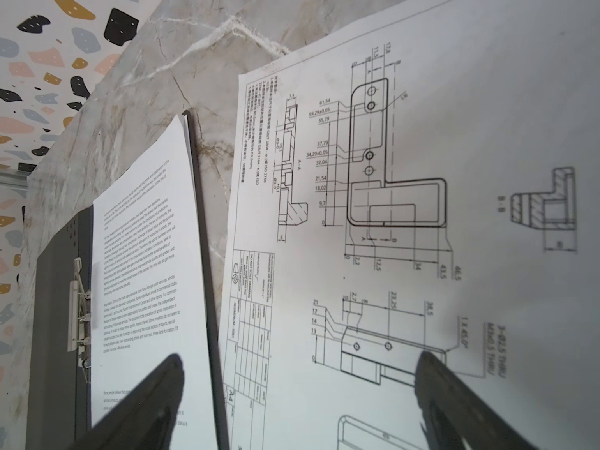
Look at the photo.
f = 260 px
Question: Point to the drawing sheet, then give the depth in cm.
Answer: (457, 188), 11.0 cm

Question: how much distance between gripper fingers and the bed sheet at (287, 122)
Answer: No bed sheet in view, so I can't say.

